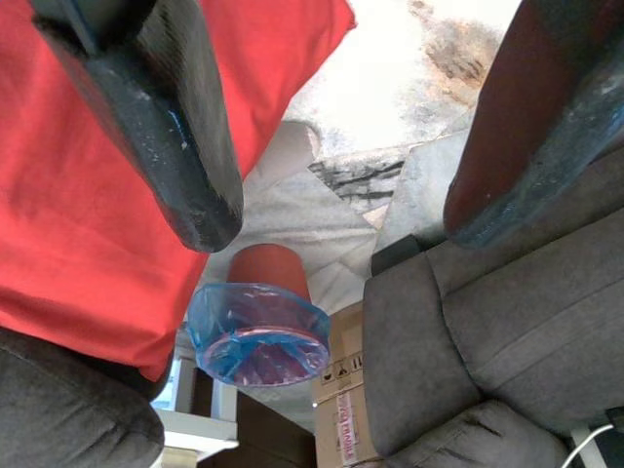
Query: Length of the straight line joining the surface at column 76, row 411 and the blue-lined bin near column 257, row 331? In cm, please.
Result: 42.2
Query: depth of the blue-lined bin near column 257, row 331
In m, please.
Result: 0.751
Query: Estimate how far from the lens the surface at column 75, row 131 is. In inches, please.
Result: 13.2
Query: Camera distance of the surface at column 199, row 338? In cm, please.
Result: 82.2
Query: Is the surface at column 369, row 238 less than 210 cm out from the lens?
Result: Yes
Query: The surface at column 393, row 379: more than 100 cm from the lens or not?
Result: No
